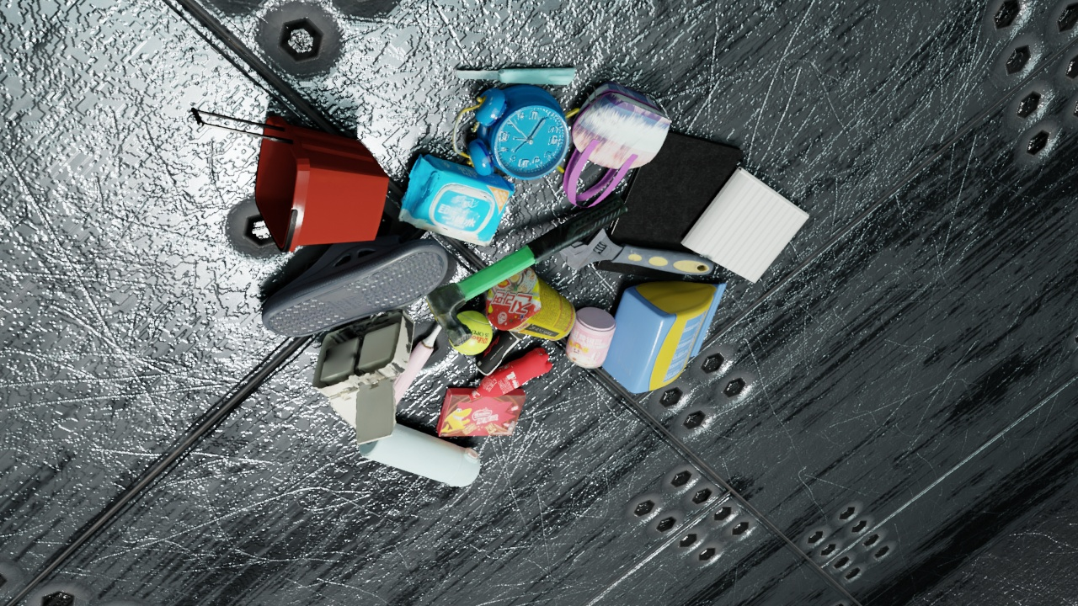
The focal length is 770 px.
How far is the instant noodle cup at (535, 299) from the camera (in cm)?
114.7
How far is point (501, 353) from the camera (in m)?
1.19
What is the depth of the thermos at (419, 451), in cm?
125.0
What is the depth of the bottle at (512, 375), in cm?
123.1
